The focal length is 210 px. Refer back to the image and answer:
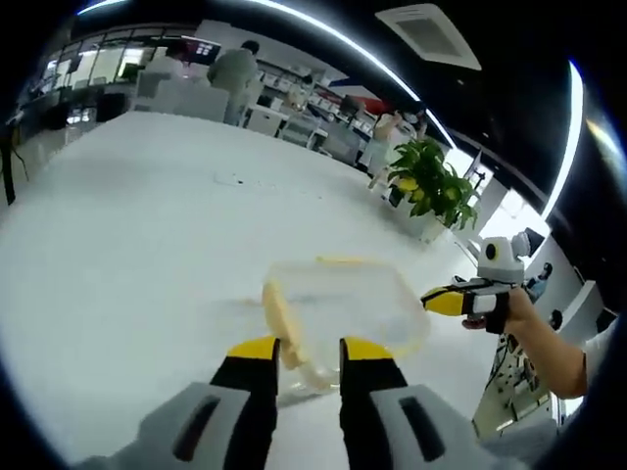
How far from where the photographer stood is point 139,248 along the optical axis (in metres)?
0.176

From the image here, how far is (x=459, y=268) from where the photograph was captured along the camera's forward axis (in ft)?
2.413

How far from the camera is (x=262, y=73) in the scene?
375.4 cm

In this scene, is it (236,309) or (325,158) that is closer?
(236,309)

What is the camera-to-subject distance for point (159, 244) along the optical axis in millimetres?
196

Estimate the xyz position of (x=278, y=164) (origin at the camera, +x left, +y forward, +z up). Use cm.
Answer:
(9.3, 58.6, 23.4)

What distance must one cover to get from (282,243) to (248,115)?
9.225 feet

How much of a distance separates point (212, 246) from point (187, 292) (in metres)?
0.076

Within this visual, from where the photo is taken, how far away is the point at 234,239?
267mm

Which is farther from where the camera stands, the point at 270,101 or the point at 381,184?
the point at 270,101

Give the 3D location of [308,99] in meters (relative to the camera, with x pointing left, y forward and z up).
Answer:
(0.036, 3.716, 3.125)

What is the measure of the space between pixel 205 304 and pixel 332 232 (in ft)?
0.933

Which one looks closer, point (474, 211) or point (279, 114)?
point (474, 211)

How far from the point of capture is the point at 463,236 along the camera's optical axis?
4.152 metres

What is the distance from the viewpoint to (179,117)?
62.8 cm

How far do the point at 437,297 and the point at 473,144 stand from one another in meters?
6.208

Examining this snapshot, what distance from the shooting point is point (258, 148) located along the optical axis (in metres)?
0.644

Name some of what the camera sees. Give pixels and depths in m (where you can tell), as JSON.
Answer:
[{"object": "white table", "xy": [128, 225]}, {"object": "potted plant", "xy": [430, 186], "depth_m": 0.548}, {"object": "yellow latch", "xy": [281, 325]}, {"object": "clear plastic food container", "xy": [343, 311]}]
